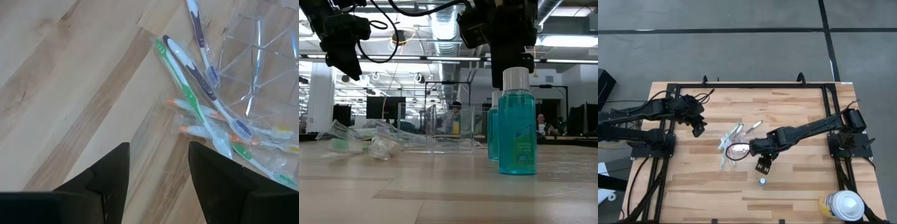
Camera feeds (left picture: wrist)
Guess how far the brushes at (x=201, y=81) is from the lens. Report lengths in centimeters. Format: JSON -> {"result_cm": 27.9}
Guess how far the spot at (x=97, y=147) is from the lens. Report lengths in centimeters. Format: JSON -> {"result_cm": 25.1}
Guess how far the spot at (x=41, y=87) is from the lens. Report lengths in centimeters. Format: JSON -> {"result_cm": 25.7}
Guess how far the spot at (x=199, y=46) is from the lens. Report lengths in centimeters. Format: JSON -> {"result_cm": 30.7}
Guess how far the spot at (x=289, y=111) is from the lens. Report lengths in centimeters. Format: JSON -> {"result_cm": 30.7}
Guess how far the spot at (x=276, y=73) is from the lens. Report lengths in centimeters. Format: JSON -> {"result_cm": 32.0}
